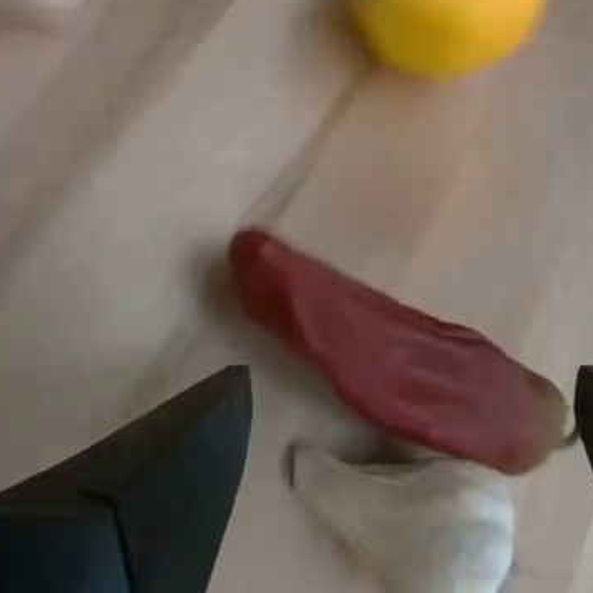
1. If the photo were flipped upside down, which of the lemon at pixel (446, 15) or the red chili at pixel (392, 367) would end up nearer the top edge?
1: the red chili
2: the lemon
1
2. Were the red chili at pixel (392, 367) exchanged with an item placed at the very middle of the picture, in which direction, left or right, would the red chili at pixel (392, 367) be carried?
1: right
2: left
2
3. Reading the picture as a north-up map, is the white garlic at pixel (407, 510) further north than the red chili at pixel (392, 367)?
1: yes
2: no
2
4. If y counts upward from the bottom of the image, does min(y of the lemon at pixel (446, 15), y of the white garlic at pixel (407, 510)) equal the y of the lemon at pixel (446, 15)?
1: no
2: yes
1
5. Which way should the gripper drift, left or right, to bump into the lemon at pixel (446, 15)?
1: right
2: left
1
